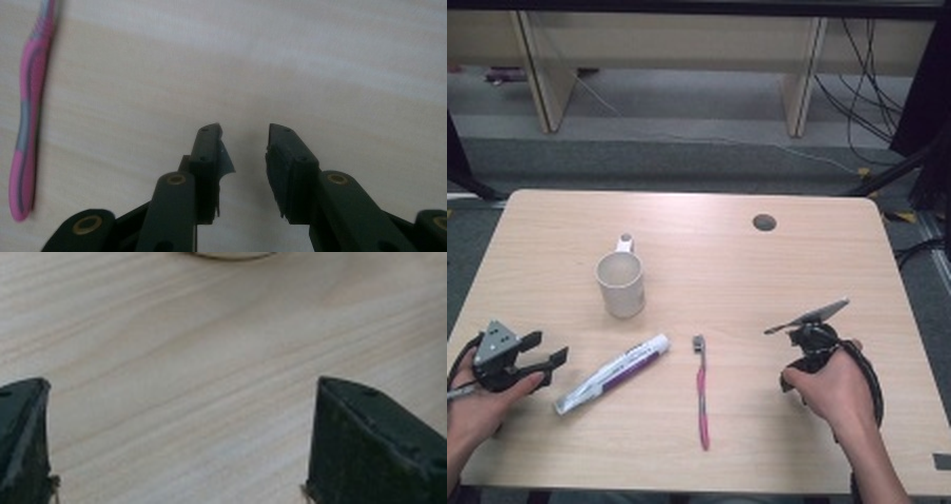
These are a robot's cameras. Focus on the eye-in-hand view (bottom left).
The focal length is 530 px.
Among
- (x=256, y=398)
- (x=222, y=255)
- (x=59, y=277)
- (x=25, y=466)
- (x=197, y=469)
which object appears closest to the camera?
(x=25, y=466)

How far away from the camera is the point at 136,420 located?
0.141 m

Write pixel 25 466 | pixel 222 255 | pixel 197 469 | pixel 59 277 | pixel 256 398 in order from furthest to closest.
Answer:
pixel 222 255 → pixel 59 277 → pixel 256 398 → pixel 197 469 → pixel 25 466

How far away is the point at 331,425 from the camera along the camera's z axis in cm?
9.6

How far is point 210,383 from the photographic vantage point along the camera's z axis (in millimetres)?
156

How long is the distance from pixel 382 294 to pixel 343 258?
2.4cm

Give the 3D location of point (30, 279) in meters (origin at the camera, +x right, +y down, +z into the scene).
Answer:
(-0.067, -0.035, 0.176)

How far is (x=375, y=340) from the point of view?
18.5 centimetres

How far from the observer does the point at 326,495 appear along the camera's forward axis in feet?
0.321

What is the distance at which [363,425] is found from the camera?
0.282 ft

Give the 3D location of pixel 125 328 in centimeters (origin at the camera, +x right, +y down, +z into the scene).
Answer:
(-3.2, -1.6, 16.7)

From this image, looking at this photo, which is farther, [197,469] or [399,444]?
[197,469]

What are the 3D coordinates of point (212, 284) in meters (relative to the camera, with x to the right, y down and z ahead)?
(-0.004, -0.034, 0.192)

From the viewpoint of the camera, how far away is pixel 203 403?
15.0 centimetres

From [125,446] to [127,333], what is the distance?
0.147 ft

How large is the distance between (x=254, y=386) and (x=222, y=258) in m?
0.066

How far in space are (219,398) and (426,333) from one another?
8.3 cm

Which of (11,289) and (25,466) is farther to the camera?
(11,289)

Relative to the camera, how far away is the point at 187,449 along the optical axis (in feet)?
0.452

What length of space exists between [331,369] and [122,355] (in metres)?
0.065

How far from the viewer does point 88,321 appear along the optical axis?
0.166 metres

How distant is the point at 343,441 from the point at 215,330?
8.9 cm

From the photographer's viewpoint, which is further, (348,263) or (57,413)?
(348,263)
